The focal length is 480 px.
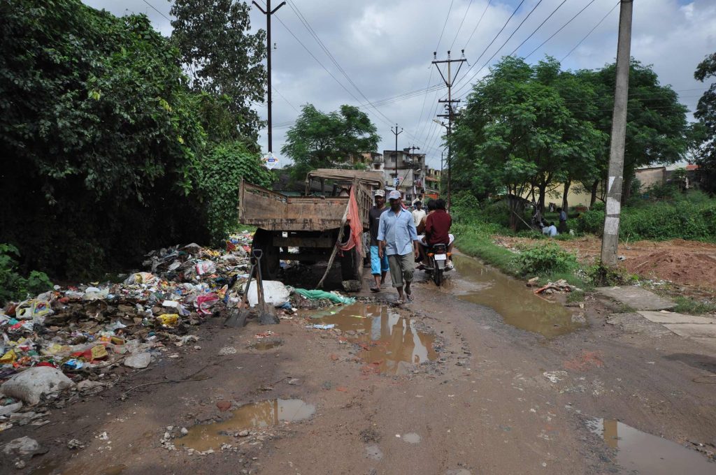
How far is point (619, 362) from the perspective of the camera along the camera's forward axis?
4918 millimetres

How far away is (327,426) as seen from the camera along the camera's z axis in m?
3.48

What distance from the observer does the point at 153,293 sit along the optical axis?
764 cm

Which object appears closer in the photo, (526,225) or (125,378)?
(125,378)

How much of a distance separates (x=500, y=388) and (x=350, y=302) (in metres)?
3.93

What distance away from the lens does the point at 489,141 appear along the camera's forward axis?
22.0 m

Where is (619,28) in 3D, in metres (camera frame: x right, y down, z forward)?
(4.70, -3.75, 8.54)

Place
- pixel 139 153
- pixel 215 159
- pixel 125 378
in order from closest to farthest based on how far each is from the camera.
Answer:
pixel 125 378, pixel 139 153, pixel 215 159

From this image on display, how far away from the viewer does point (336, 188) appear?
36.9 ft

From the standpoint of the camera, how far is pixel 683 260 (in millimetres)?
9992

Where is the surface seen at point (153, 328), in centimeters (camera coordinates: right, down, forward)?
(-259, 116, 603)

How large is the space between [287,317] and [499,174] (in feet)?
59.9

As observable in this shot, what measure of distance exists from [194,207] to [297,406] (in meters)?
8.61

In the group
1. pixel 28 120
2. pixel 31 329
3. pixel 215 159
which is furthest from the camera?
pixel 215 159

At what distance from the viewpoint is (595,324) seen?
6578 millimetres

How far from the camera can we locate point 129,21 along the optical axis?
930 cm

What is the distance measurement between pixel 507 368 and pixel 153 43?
9.04m

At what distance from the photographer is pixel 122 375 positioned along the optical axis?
14.6 feet

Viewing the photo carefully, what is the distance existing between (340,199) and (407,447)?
571cm

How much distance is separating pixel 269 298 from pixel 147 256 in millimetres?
4829

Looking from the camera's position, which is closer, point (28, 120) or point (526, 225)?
point (28, 120)

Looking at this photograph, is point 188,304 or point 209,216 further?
point 209,216

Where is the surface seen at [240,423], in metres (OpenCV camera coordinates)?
(-0.87, 1.38, 3.53)
